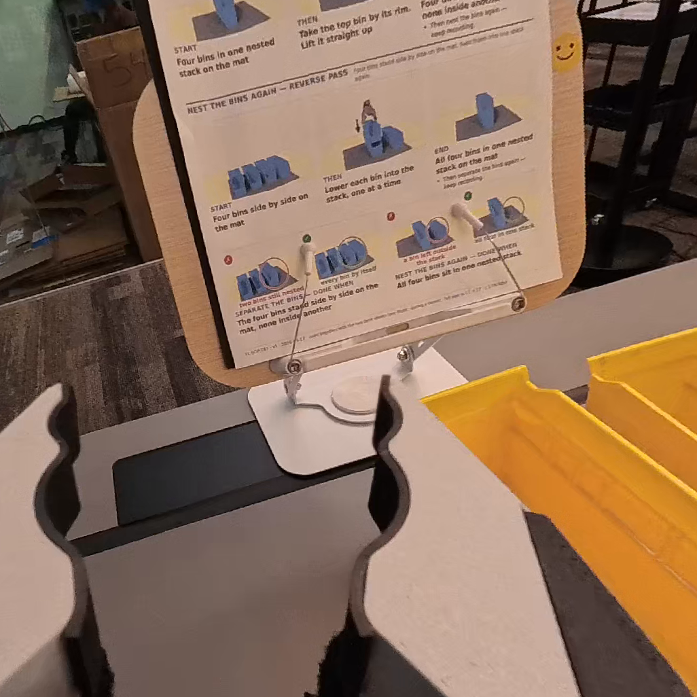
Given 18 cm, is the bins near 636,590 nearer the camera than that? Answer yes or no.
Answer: no
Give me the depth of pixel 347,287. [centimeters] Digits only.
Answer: 45.4
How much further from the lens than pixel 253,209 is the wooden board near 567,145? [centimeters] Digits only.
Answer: 8.4
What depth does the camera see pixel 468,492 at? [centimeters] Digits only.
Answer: 9.8
